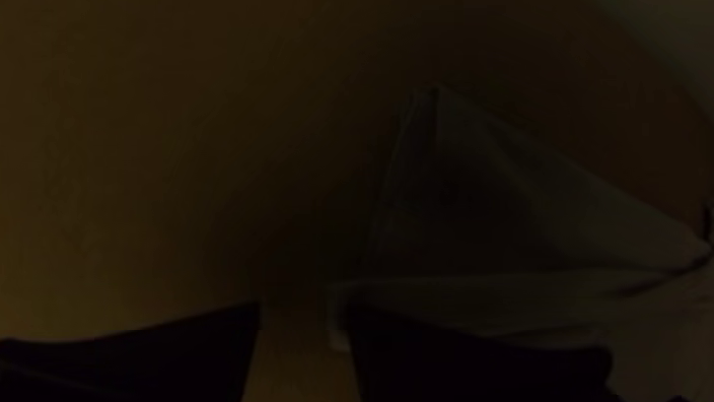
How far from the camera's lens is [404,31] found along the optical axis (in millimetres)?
185

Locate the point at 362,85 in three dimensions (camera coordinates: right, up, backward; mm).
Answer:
(4, 56, -164)

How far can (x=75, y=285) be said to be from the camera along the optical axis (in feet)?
0.336

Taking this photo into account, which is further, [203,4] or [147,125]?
[203,4]

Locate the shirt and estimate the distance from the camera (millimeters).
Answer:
[528, 215], 166 millimeters

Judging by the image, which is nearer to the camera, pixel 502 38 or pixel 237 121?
pixel 237 121

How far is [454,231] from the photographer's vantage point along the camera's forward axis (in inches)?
5.99

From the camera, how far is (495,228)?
0.158 m

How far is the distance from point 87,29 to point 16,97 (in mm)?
56

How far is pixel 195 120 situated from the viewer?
137 millimetres

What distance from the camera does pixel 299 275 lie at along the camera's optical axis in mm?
129

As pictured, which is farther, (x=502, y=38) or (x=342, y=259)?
(x=502, y=38)

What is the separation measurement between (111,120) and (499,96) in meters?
0.205

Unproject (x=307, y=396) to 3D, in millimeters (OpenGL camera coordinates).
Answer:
(-16, -73, -115)

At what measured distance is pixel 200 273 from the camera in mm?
119

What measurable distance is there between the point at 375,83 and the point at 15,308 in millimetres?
199

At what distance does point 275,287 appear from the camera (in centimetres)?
12.5
